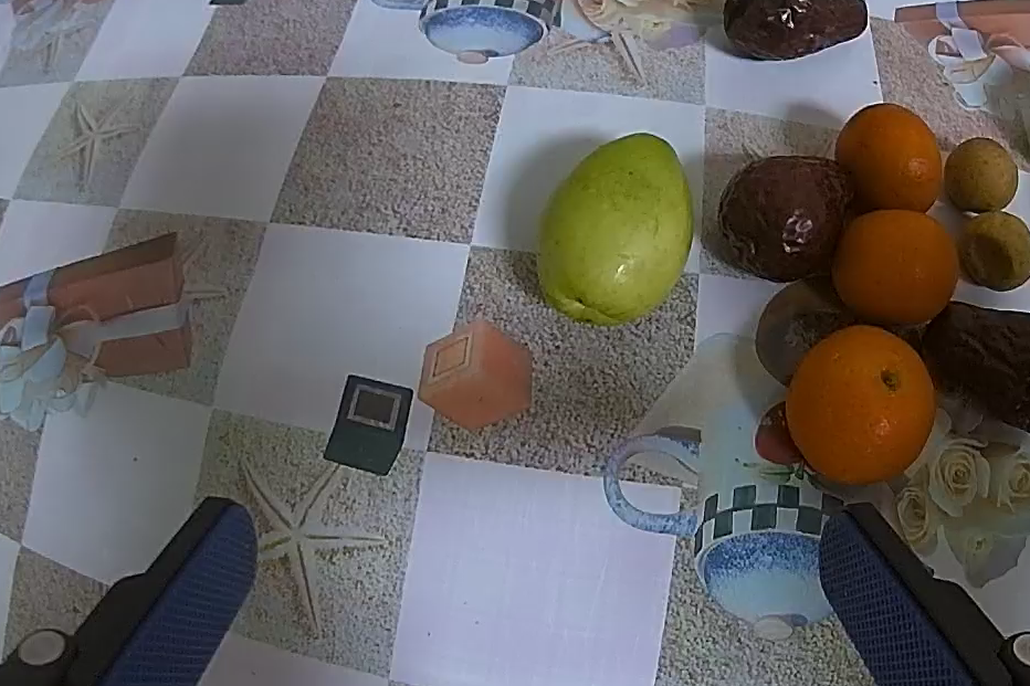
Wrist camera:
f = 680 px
the orange at column 861, row 405 distance from viewpoint (inches) = 6
the green mango at column 616, row 231 z distance from camera (inches) = 6
